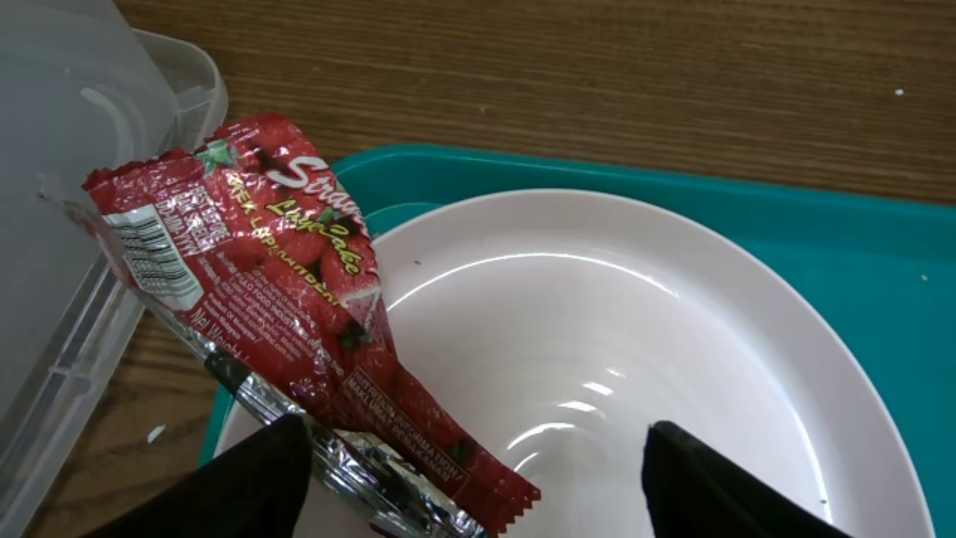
(1) In this image, is the white plate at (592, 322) less than 4 cm from the tips of the fingers?
(a) No
(b) Yes
Solution: a
(2) How far above or below the gripper's pointing line is the teal tray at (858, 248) in the wrist camera image? I need it in cm.
Solution: 0.2 cm up
(3) Where's the teal tray relative to the claw, left or right?
(a) left
(b) right
Solution: b
(4) Could you estimate how far the teal tray is from the camera?
(a) 17.4 cm
(b) 8.9 cm
Solution: a
